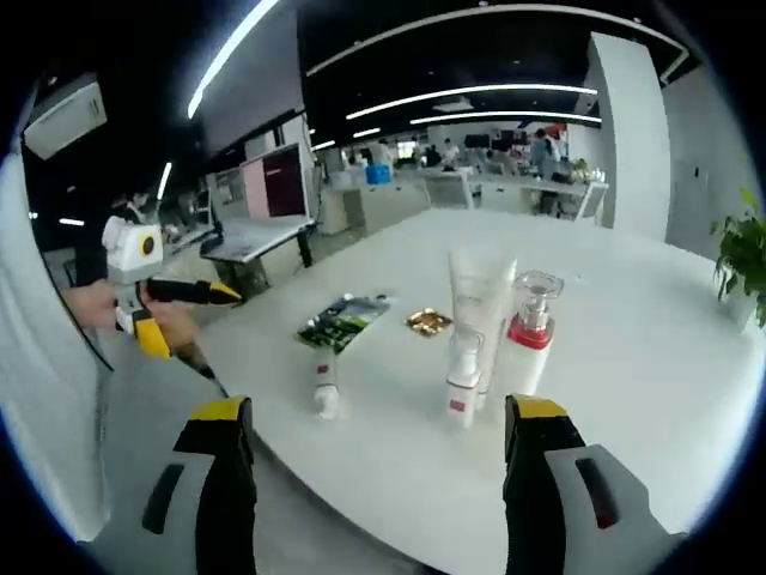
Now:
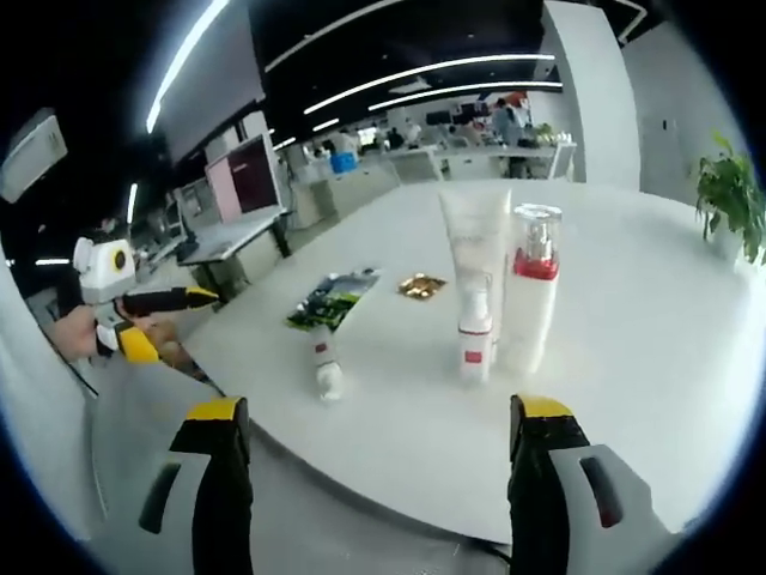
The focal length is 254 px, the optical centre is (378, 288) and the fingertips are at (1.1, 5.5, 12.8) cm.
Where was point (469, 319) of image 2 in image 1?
[457, 373]
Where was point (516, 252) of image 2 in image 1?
[513, 317]
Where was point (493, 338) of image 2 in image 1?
[480, 390]
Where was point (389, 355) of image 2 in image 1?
[385, 386]
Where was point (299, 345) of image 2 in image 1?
[304, 361]
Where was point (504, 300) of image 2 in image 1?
[496, 357]
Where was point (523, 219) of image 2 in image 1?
[523, 290]
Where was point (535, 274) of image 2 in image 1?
[527, 342]
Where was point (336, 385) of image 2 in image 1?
[331, 406]
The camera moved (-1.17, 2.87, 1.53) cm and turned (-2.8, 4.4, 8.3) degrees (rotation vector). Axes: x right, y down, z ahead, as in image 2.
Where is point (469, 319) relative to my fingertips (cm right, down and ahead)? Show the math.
In image 1: (457, 373)
Lens distortion: too large to triangulate
Estimated depth ≈ 18.8 cm
Right of the camera ≈ 7.1 cm
Down from the camera ≈ 2.4 cm
From the fingertips = (right, down, depth) - fingertips = (7.1, 2.4, 18.8) - (1.1, 5.5, 12.8) = (6.0, -3.1, 6.0) cm
Is that point where the fingertips would close? no
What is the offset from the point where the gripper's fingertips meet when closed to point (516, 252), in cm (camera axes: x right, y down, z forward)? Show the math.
In image 1: (513, 317)
Lens distortion: too large to triangulate
Estimated depth ≈ 17.8 cm
Right of the camera ≈ 10.8 cm
Down from the camera ≈ -2.9 cm
From the fingertips = (right, down, depth) - fingertips = (10.8, -2.9, 17.8) - (1.1, 5.5, 12.8) = (9.7, -8.4, 5.0) cm
Is that point where the fingertips would close? no
